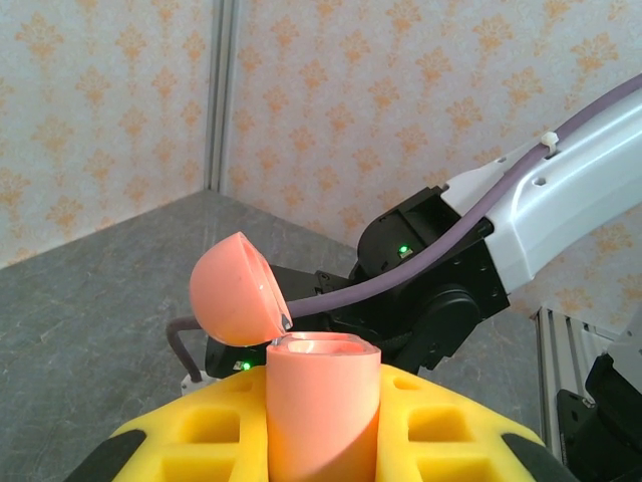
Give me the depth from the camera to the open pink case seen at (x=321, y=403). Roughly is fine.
6 cm.

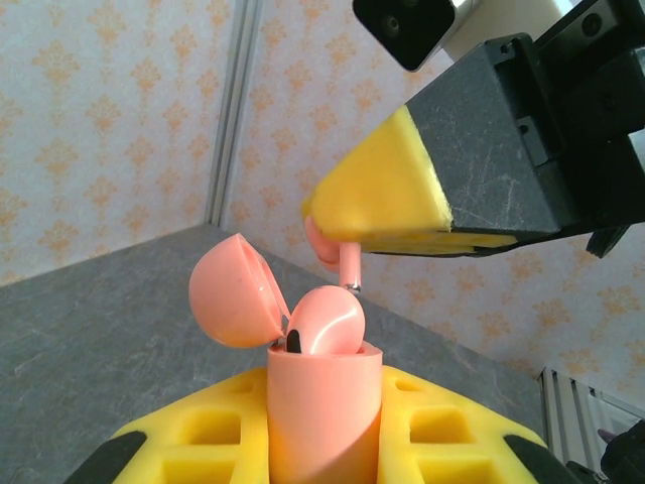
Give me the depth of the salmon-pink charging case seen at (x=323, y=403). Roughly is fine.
6 cm.

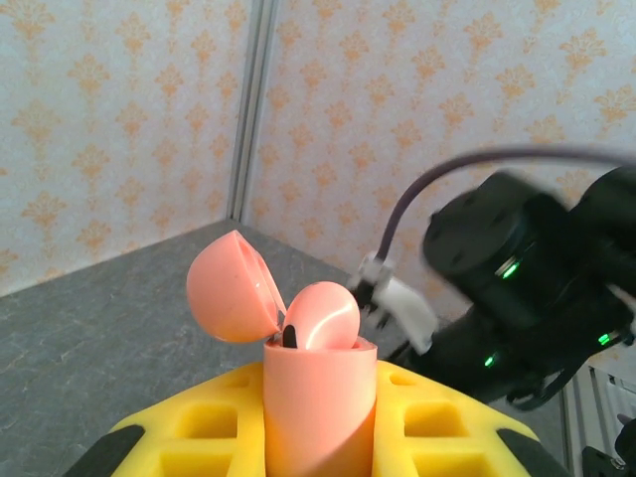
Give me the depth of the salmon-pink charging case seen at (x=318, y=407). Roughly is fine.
6 cm.

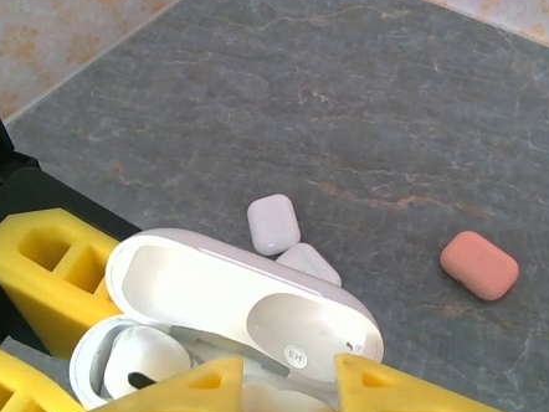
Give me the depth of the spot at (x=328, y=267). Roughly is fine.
42 cm.

